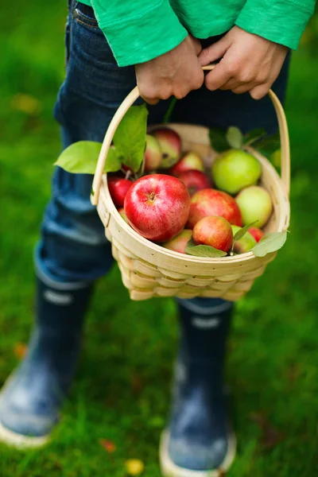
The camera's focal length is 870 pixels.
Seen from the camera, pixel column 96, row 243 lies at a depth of 113.3 cm.
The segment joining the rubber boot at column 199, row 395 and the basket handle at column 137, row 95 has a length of 50.5 cm.
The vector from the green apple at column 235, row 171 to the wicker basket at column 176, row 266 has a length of 19.1 cm.
